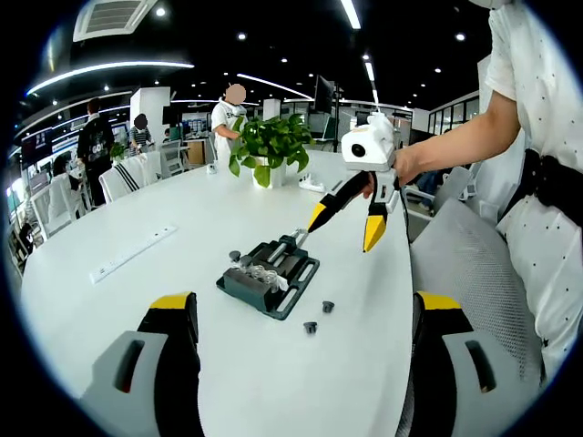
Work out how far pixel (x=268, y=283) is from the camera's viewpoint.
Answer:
26.4cm
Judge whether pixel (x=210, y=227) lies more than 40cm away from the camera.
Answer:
Yep
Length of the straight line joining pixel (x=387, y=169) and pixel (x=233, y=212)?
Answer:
48.4cm
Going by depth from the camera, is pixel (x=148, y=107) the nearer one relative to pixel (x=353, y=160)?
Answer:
Nope
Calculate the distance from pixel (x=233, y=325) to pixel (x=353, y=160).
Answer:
30.4cm
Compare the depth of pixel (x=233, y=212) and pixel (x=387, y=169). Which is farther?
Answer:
Pixel (x=233, y=212)
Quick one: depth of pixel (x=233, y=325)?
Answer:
23.5cm
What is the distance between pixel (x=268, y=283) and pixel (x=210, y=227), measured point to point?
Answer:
31.5cm
